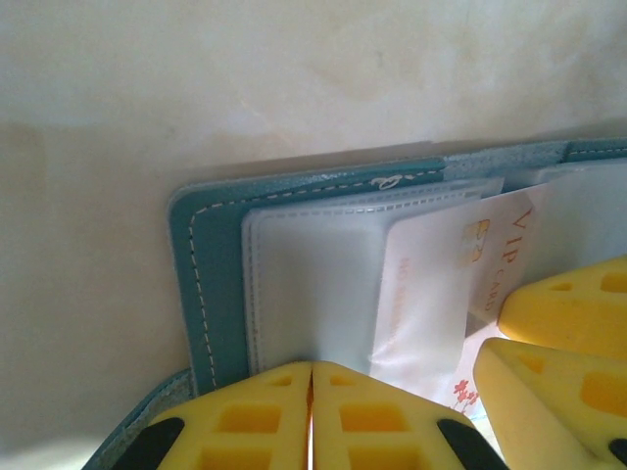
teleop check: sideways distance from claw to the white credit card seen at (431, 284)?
Best guess: 1.2 in to the right.
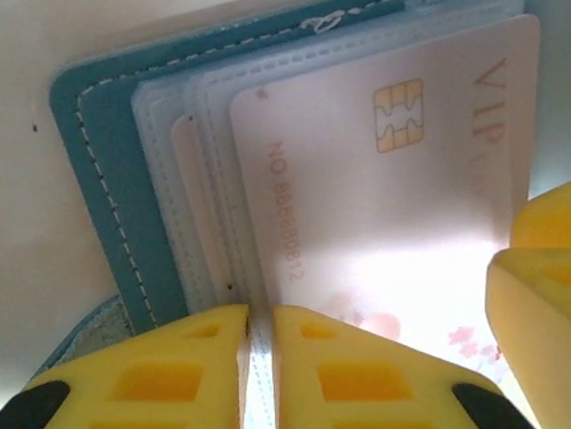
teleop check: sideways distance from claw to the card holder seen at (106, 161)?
Best guess: 0.9 in to the left.
